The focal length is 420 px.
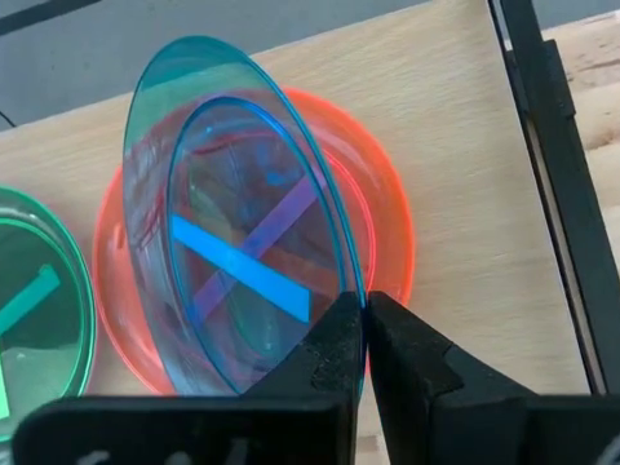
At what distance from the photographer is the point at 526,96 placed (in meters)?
0.168

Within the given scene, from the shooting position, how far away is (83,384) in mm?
217

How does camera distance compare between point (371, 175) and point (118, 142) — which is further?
point (118, 142)

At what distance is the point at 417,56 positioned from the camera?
20.1 cm

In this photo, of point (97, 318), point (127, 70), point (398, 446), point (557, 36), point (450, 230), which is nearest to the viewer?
point (398, 446)

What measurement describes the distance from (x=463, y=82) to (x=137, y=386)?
0.722 ft

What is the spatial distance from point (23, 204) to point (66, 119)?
0.054 metres

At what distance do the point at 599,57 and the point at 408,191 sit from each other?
0.244 meters

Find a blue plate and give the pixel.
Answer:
(240, 225)

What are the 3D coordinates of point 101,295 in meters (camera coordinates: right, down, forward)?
(-0.106, 0.032, 0.217)

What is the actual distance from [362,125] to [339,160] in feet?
0.078

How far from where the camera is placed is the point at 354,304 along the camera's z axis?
0.314ft

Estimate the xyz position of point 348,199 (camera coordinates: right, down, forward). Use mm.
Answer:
(18, -15, 193)

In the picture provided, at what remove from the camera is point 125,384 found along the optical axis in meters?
0.217

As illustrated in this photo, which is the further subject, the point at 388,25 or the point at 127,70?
the point at 127,70

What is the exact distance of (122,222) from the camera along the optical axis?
0.219m

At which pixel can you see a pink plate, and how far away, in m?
(393, 213), 0.188 m

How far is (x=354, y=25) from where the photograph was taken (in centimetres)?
20.9

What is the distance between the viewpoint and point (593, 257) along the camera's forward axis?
157mm
